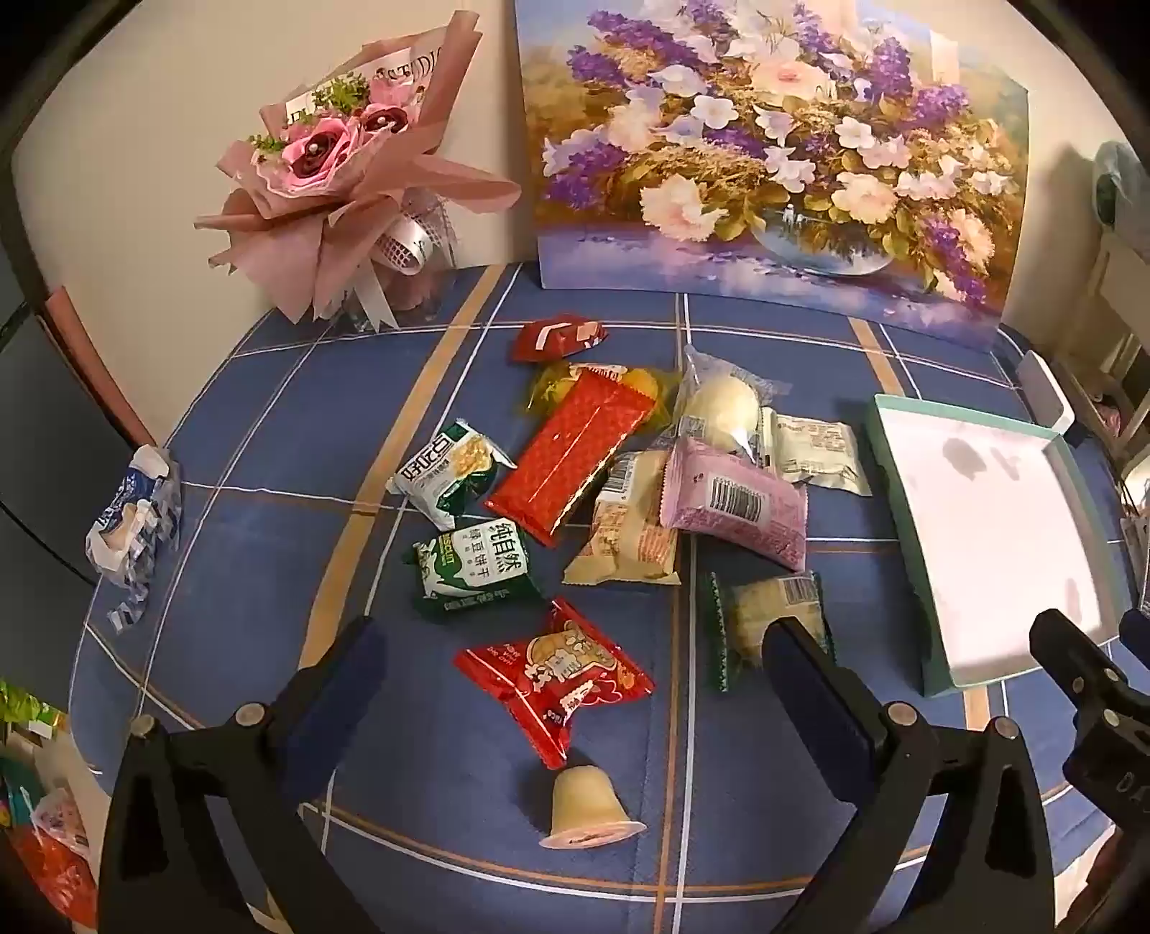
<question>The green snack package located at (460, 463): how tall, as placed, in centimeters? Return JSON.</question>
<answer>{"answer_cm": 3}</answer>
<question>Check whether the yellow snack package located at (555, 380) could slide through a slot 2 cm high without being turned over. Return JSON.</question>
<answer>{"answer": false}</answer>
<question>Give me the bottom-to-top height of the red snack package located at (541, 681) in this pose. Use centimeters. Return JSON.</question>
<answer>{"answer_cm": 5}</answer>
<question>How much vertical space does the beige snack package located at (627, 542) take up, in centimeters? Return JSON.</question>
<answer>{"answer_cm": 4}</answer>
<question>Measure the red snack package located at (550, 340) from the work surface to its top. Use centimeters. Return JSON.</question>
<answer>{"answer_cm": 4}</answer>
